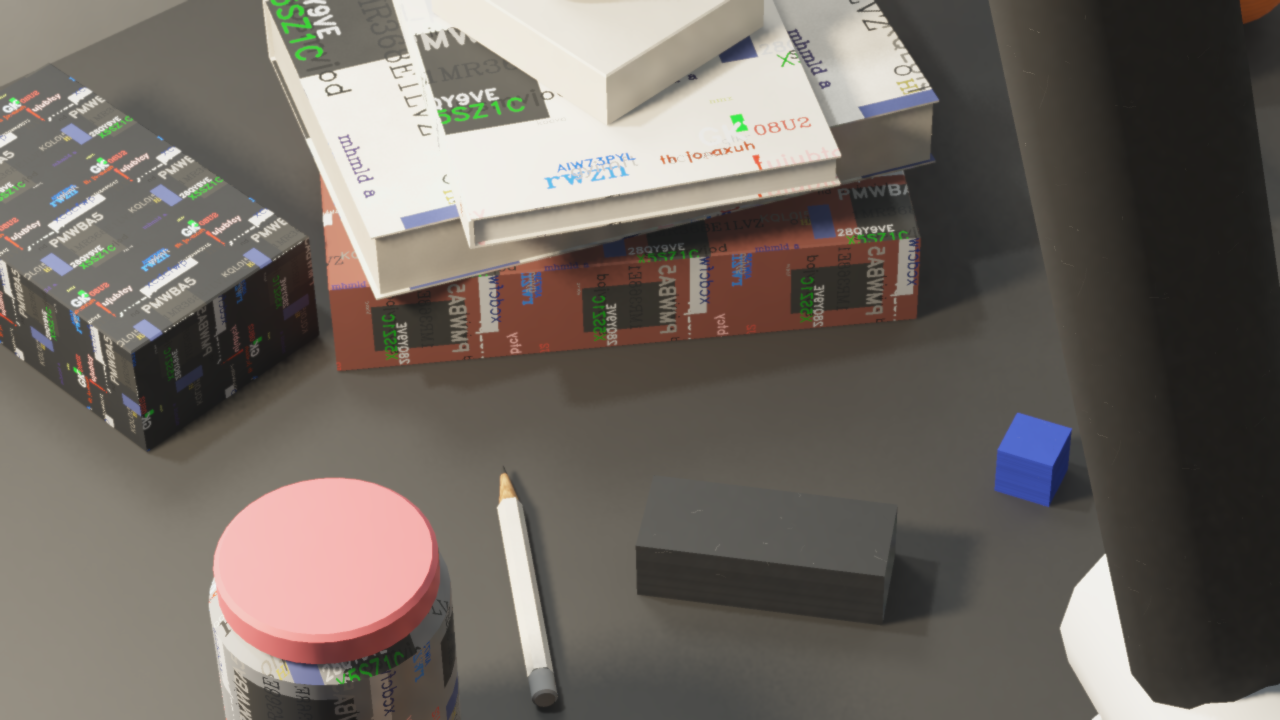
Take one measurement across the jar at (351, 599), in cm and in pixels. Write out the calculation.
Physical span: about 8.4 cm
Opposite edges: (210, 599), (451, 599)
Apparent span = 451 - 210 = 241 px
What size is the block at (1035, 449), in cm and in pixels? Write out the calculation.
Physical span: about 3.2 cm
Opposite edges: (1021, 498), (1044, 421)
Apparent span = sqrt((1044 - 1021)^2 + (498 - 421)^2) = 80 px
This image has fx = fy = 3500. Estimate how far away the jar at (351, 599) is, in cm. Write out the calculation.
Depth = focal length * physical span / apparent span = 3500 * 8.4 / 241 = 122.0 cm
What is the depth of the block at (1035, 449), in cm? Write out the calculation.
Depth = focal length * physical span / apparent span = 3500 * 3.2 / 80 = 140.0 cm
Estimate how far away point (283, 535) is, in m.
1.224
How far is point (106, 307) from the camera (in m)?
1.417
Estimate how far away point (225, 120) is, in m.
1.591
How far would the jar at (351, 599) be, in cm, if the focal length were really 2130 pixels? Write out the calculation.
Depth = focal length * physical span / apparent span = 2130 * 8.4 / 241 = 74.2 cm
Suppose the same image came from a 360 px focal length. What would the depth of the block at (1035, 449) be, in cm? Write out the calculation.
Depth = focal length * physical span / apparent span = 360 * 3.2 / 80 = 14.4 cm
